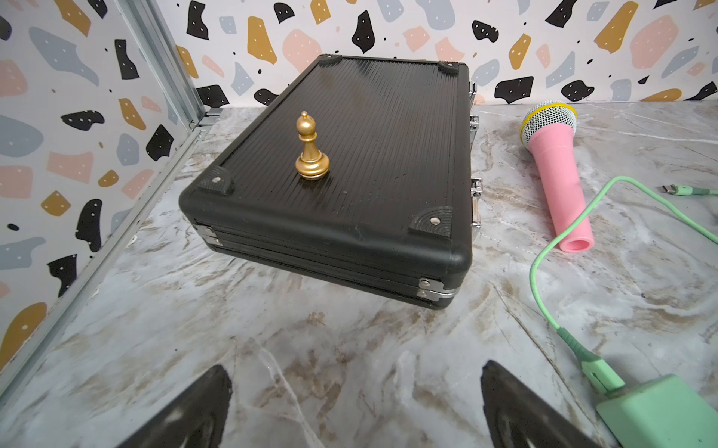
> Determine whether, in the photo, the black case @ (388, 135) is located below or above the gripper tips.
above
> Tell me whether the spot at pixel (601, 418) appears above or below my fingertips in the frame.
below
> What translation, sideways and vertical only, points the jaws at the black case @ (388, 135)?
right 0.030 meters, up 0.059 meters
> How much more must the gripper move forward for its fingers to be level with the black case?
0.172 meters
